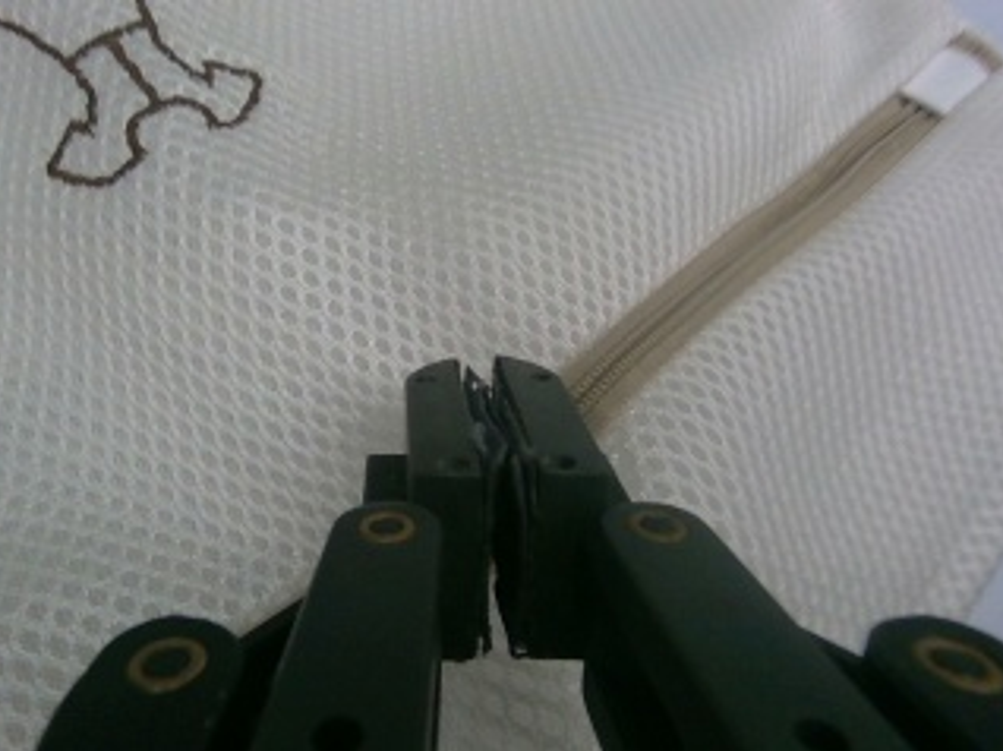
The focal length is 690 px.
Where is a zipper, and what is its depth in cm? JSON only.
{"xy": [597, 373], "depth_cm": 11.4}
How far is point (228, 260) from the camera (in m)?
0.128
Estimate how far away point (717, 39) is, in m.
0.175
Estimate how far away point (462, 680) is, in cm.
8.9
